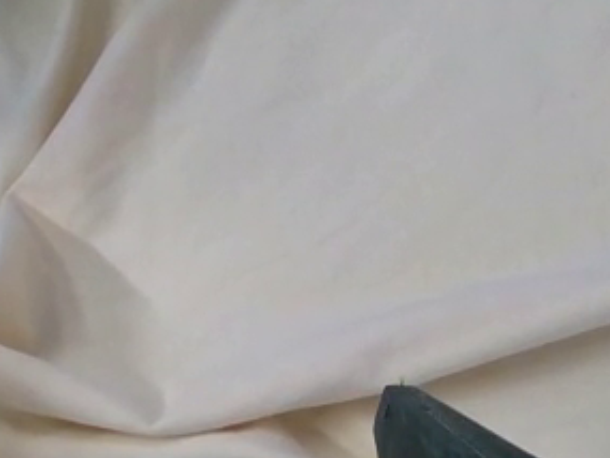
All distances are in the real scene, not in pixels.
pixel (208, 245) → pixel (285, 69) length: 7.1 cm
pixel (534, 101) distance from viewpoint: 31.4 cm
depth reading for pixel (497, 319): 28.6 cm
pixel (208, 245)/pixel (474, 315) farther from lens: pixel (208, 245)
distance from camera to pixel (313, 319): 31.7 cm
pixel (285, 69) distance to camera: 35.2 cm
